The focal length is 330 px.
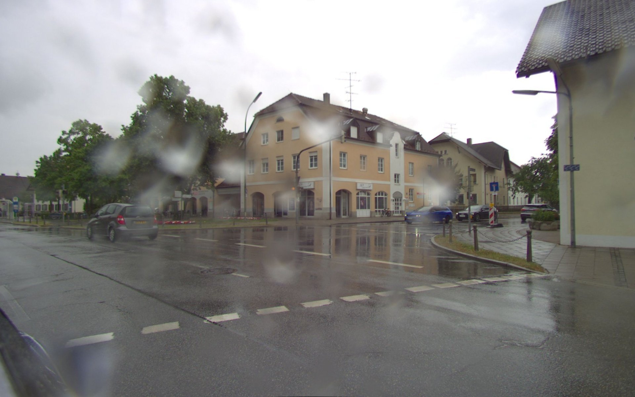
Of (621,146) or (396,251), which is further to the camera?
(396,251)

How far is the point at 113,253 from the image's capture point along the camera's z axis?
10227 mm

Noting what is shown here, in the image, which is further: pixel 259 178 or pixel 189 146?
pixel 259 178

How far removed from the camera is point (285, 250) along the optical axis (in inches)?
1355

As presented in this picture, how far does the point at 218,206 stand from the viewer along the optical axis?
140 ft

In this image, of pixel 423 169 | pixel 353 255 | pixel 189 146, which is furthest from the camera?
pixel 423 169

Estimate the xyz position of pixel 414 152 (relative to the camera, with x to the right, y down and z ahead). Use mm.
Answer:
(12694, -5435, 41087)

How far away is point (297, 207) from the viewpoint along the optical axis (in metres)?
33.9

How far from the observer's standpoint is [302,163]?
33.3 metres

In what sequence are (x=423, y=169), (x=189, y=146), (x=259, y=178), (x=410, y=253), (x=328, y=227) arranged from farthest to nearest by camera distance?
(x=423, y=169) → (x=410, y=253) → (x=259, y=178) → (x=328, y=227) → (x=189, y=146)

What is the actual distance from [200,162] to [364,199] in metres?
18.1

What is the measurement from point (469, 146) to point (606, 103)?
5997 centimetres

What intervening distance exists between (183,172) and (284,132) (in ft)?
37.1

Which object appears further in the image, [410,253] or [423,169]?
[423,169]

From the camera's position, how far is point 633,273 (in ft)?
33.6

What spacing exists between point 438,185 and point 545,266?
126 feet

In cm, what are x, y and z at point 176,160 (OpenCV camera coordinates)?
(-1153, -305, 2785)

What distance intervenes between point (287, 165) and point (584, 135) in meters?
26.3

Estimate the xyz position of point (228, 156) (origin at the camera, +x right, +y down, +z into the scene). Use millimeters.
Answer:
(-9110, -4234, 35531)

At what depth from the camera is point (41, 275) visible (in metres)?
6.92

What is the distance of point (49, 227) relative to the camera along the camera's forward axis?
30750 millimetres

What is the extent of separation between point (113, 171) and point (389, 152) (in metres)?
34.0

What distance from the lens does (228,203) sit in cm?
5055
